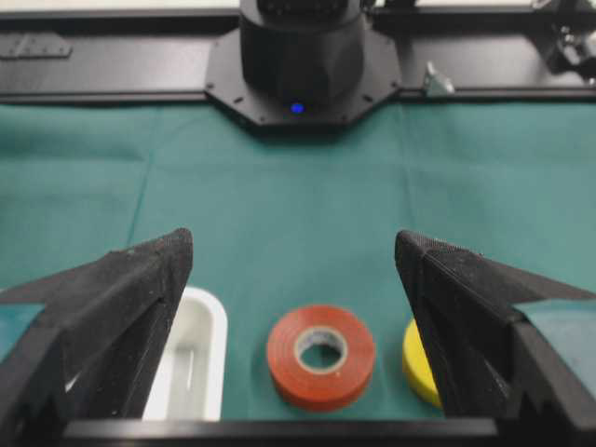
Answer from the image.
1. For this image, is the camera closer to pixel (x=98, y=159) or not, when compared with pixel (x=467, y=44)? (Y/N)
Y
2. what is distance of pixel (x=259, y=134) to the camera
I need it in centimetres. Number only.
59.1
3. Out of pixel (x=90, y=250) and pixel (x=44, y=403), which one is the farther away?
pixel (x=90, y=250)
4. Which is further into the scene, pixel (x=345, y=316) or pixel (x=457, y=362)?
pixel (x=345, y=316)
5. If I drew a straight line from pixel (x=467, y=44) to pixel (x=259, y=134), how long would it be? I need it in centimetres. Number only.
29.3
